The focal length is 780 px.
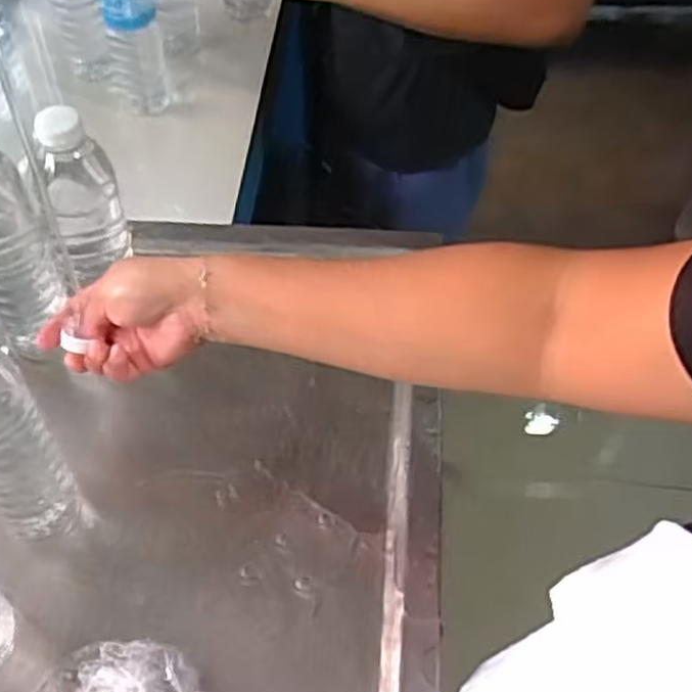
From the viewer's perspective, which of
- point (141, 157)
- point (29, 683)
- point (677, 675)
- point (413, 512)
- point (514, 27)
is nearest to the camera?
point (677, 675)

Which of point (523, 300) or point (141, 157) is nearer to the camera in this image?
point (523, 300)

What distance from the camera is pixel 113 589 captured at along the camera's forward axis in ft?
1.754

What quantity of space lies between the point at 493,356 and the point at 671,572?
0.595 feet

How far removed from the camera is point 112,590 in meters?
0.534

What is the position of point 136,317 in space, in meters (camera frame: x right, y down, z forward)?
(-0.139, -0.018, 0.509)

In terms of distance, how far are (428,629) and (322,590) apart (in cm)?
7.8

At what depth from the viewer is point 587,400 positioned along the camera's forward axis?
1.473 ft

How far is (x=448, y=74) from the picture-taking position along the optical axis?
970 millimetres

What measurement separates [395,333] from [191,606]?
0.241 m

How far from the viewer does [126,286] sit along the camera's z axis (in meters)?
0.510

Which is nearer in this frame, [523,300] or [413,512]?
[523,300]

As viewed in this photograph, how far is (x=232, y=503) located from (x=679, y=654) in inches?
14.16

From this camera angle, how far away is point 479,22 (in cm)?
77.0

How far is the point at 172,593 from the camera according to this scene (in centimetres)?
53.5

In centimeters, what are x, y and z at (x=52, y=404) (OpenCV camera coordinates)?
(-26.4, 5.2, 67.3)

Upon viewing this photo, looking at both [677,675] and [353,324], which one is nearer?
[677,675]

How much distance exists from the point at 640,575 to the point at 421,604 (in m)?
0.234

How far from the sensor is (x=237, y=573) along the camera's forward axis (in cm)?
54.5

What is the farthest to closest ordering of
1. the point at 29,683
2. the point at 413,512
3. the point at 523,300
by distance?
the point at 413,512 > the point at 29,683 > the point at 523,300

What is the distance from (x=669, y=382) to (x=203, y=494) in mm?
338

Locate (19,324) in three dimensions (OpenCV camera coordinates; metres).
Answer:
(-0.267, -0.018, 0.618)

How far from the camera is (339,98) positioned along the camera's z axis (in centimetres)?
98.7
